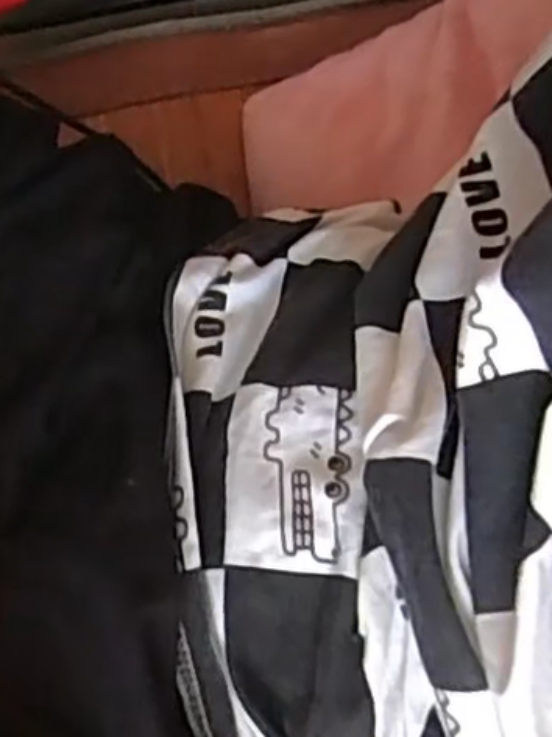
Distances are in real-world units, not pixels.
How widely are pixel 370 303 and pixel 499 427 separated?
8.1 cm

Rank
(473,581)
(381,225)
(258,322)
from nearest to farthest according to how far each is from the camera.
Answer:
(473,581)
(258,322)
(381,225)

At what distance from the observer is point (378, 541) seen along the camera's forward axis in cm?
32.1

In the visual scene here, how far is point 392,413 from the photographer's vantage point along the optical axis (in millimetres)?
325

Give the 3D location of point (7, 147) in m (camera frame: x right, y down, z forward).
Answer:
(-0.129, -0.106, 0.433)

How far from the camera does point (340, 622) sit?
1.059 ft

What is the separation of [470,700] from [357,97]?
1.093ft

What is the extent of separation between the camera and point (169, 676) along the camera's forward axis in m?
0.32

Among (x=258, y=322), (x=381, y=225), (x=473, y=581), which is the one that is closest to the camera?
(x=473, y=581)

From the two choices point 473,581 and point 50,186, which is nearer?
point 473,581

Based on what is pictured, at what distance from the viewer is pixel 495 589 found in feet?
1.00

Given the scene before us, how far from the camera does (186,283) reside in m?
0.40

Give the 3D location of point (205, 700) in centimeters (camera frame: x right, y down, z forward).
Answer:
(-2.6, 11.2, 33.6)

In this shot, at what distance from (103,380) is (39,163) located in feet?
0.38

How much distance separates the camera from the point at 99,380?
15.67 inches

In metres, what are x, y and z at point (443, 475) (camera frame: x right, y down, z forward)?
(0.053, 0.033, 0.326)

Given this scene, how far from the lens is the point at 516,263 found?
0.28m

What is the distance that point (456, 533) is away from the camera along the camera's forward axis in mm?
313

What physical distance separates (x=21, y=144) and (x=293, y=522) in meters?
0.23

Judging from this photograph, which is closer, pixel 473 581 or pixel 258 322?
pixel 473 581

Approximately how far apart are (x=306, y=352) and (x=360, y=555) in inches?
3.19

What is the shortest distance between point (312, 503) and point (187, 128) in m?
0.33
